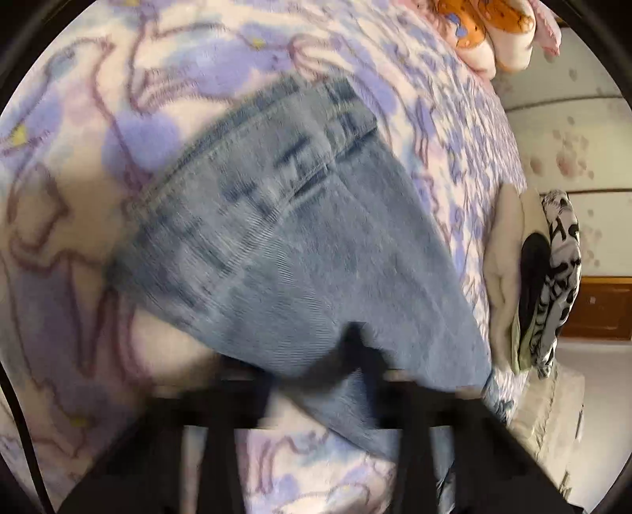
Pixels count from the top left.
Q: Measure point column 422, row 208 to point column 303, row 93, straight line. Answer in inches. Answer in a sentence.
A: Measured in 3D, the distance from point column 422, row 208 to point column 303, row 93 is 4.1 inches.
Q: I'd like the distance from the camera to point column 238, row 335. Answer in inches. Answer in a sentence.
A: Point column 238, row 335 has a depth from the camera of 3.3 inches.
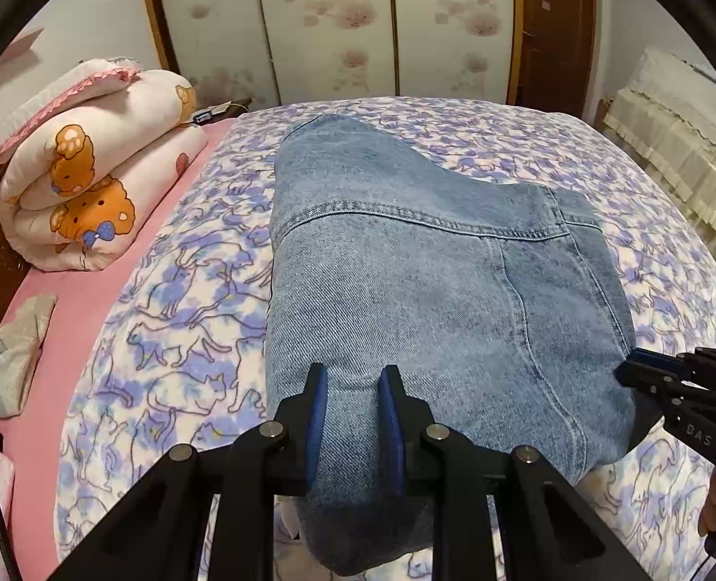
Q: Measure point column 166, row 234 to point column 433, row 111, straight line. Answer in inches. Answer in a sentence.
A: Measured in 3D, the distance from point column 166, row 234 to point column 433, row 111 is 34.4 inches.
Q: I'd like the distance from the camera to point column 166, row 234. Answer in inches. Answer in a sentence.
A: Point column 166, row 234 has a depth from the camera of 20.2 inches.
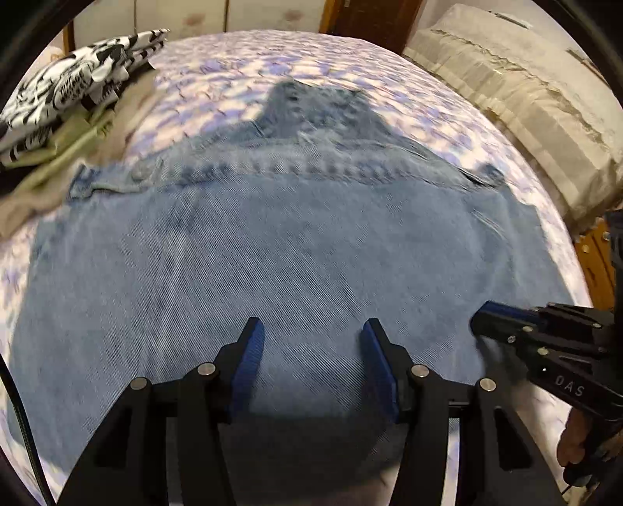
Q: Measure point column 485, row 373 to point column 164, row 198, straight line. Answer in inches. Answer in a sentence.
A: Measured in 3D, the distance from point column 485, row 373 to point column 164, row 198 is 10.8 inches.
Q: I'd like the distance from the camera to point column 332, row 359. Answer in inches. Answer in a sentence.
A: Point column 332, row 359 has a depth from the camera of 4.8 inches.
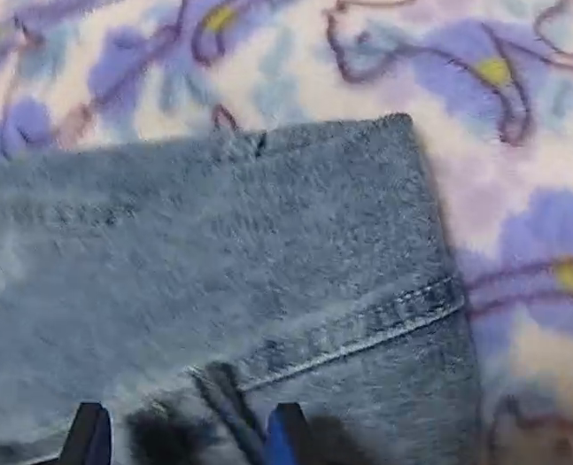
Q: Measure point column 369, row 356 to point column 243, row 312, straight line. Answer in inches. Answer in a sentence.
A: Measured in 3D, the distance from point column 369, row 356 to point column 243, row 312 is 1.6 inches.
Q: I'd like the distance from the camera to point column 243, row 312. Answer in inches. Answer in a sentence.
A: Point column 243, row 312 has a depth from the camera of 6.1 inches.
